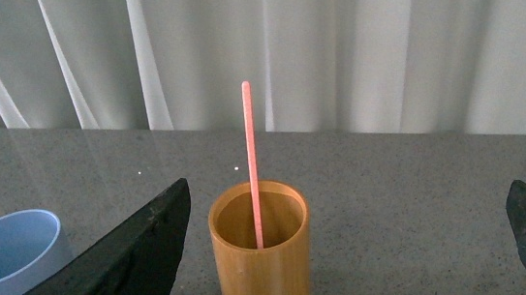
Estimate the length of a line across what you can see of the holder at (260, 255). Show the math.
Physical span ≈ 7.5 cm
Opposite edges: (215, 256), (309, 254)
Apparent span = √((309 - 215)² + (256 - 254)²) = 94 px
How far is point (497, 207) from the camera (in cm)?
49.2
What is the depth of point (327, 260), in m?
0.424
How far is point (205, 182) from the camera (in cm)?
54.4
